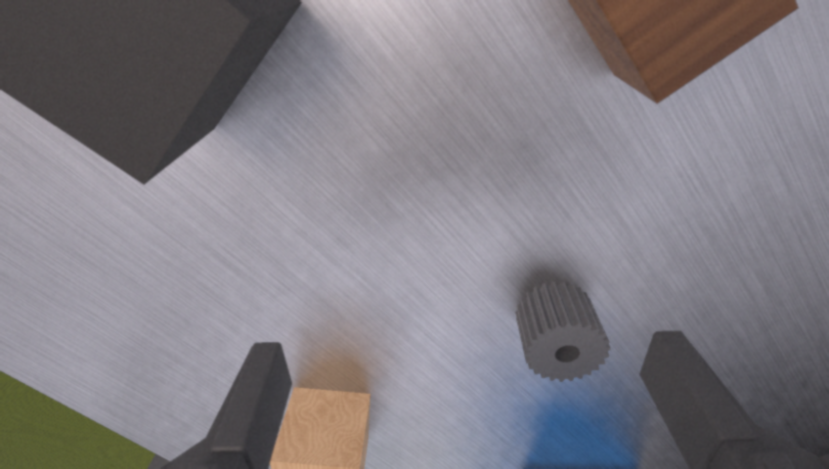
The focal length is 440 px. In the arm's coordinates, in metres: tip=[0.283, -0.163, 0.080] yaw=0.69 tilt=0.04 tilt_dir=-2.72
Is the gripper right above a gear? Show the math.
Gear: at (558, 326)
Spot straight below the gripper: (456, 247)
Offset right in the image ≈ 0.035 m
Offset up in the image ≈ -0.019 m
Image right, in the arm's axes = (cos(yaw), sin(yaw)) = (cos(0.69), sin(0.69)) = (0.771, 0.637)
Image up, in the arm's axes = (-sin(yaw), cos(yaw)) = (-0.637, 0.771)
Move = offset right × image right + offset up × image up = 0.035 × (0.771, 0.637) + (-0.019) × (-0.637, 0.771) = (0.039, 0.008) m
Goal = tip + move = (0.283, -0.163) + (0.039, 0.008) = (0.322, -0.155) m
Length of the move = √(0.039² + 0.008²) = 0.040 m
Lined up (within 0.02 m)? 0.040 ≥ 0.02, so no
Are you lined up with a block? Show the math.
Block: at (135, 69)
Spot straight below the gripper: (456, 247)
Offset right in the image ≈ -0.072 m
Offset up in the image ≈ 0.075 m
Image right, in the arm's axes = (cos(yaw), sin(yaw)) = (cos(0.69), sin(0.69)) = (0.771, 0.637)
Image up, in the arm's axes = (-sin(yaw), cos(yaw)) = (-0.637, 0.771)
Move = offset right × image right + offset up × image up = -0.072 × (0.771, 0.637) + 0.075 × (-0.637, 0.771) = (-0.103, 0.012) m
Goal = tip + move = (0.283, -0.163) + (-0.103, 0.012) = (0.180, -0.151) m
Length of the move = √((-0.103)² + 0.012²) = 0.104 m
Lined up (within 0.02 m)? 0.104 ≥ 0.02, so no
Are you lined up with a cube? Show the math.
Cube: at (324, 431)
Spot straight below the gripper: (456, 247)
Offset right in the image ≈ -0.057 m
Offset up in the image ≈ -0.082 m
Image right, in the arm's axes = (cos(yaw), sin(yaw)) = (cos(0.69), sin(0.69)) = (0.771, 0.637)
Image up, in the arm's axes = (-sin(yaw), cos(yaw)) = (-0.637, 0.771)
Move = offset right × image right + offset up × image up = -0.057 × (0.771, 0.637) + (-0.082) × (-0.637, 0.771) = (0.008, -0.100) m
Goal = tip + move = (0.283, -0.163) + (0.008, -0.100) = (0.291, -0.263) m
Length of the move = √(0.008² + (-0.100)²) = 0.100 m
Lined up (within 0.02 m)? 0.100 ≥ 0.02, so no
